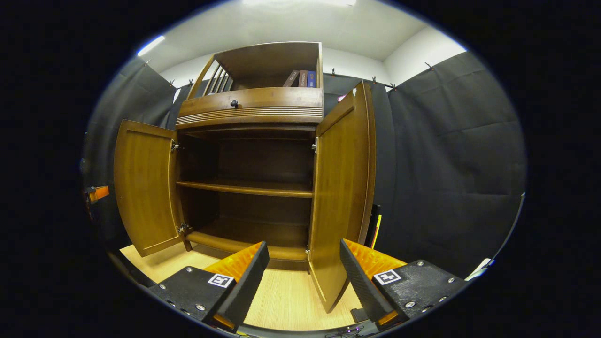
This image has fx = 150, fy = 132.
Report the depth value at pixel 302,70.
1. 0.674 m
2. 0.322 m
3. 1.412 m
-> 1
Which one is closer up, pixel 419,241 or pixel 393,178?
1. pixel 393,178
2. pixel 419,241
-> 2
What's the distance from my viewpoint to pixel 242,74?
1. 0.789 m
2. 1.313 m
3. 2.186 m
-> 1
Distance from pixel 261,123 to pixel 419,241?
1. 5.476 m
2. 2.586 m
3. 1.221 m
4. 11.596 m
-> 3
what is distance between pixel 302,70 and pixel 312,265
1. 2.161 m
2. 9.236 m
3. 1.045 m
4. 4.468 m
-> 3
What depth would a depth sensor at the camera report for pixel 312,265?
1. 0.753 m
2. 1.400 m
3. 0.405 m
4. 2.604 m
-> 3
